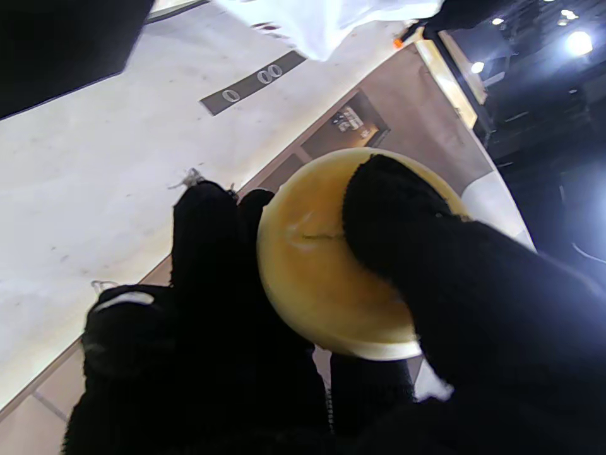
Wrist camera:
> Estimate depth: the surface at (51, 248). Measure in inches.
15.6 inches
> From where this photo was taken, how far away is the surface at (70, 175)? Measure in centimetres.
43.3 centimetres
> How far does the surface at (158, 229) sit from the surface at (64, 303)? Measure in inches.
5.4 inches
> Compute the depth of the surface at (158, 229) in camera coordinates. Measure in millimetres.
469 millimetres
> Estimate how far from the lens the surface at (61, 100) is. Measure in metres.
0.459 metres
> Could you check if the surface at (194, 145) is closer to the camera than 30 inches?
yes
